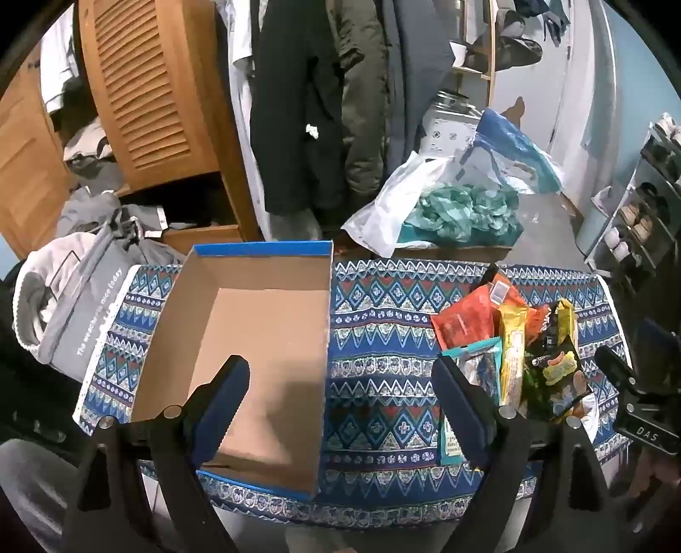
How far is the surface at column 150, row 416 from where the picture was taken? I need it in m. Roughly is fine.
0.24 m.

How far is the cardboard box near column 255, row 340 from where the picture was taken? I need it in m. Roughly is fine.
0.38 m.

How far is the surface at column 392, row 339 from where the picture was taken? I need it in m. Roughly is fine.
0.36 m.

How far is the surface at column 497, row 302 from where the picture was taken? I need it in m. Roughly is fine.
0.34 m.

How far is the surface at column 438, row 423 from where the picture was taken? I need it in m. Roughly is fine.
0.29 m.

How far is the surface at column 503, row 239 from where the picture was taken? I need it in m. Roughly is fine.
0.55 m.

